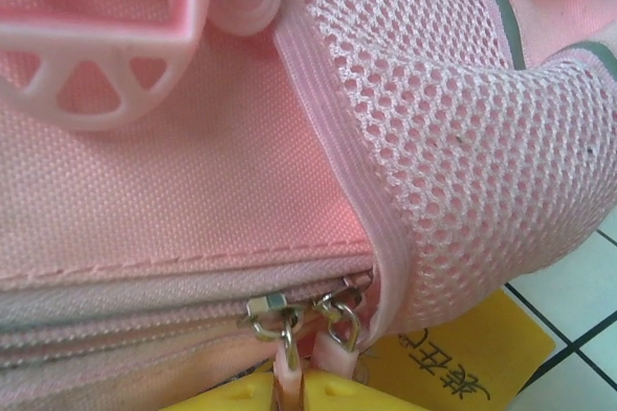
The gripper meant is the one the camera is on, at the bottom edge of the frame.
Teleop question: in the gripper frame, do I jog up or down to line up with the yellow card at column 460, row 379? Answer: down
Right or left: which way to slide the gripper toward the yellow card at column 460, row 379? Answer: right
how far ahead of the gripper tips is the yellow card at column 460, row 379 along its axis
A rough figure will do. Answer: ~7 cm
